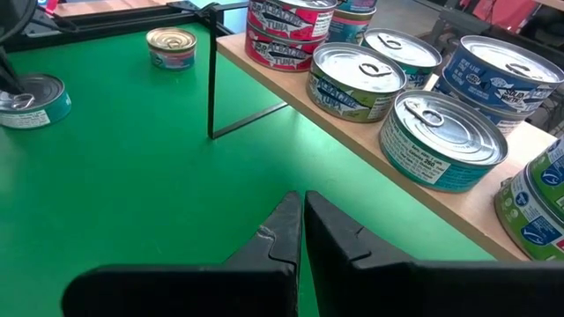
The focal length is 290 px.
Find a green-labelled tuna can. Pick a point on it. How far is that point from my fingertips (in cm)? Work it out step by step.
Where the fingertips would meet: pixel (308, 205), depth ≈ 10.9 cm
Green-labelled tuna can: pixel (531, 224), depth ≈ 17.3 cm
Forward = object depth − fingertip depth = 17.3 − 10.9 = 6.4 cm
Right of the fingertips ≈ 14.3 cm
Down from the fingertips ≈ 2.3 cm
Total distance = √(forward² + right² + down²) = √(6.4² + 14.3² + 2.3²) = 15.8 cm
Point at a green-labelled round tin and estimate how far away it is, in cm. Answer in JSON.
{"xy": [33, 109], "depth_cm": 35.4}
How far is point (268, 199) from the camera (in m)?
0.36
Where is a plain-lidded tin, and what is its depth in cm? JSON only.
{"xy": [410, 51], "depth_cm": 30.4}
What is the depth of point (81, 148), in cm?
36.0
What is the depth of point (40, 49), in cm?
49.3
